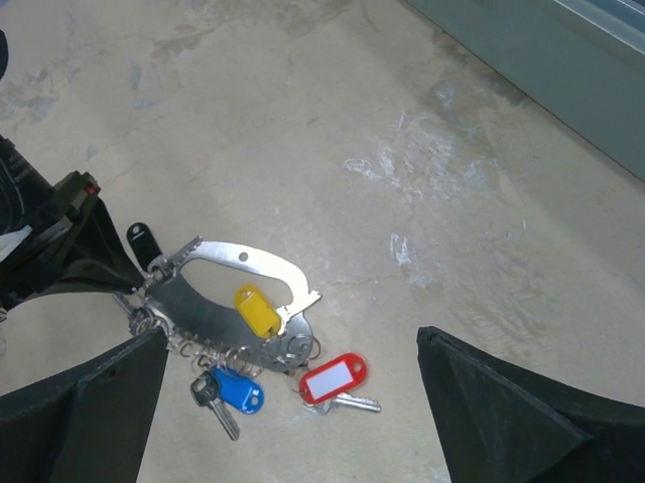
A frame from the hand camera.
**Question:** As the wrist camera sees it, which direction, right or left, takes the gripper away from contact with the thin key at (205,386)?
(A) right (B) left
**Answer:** (A)

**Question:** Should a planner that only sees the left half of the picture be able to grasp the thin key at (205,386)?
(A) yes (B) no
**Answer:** (A)

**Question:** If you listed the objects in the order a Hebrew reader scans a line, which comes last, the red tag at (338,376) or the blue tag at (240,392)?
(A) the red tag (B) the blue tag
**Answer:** (B)

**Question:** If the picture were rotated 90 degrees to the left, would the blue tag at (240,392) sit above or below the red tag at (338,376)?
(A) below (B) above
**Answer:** (A)

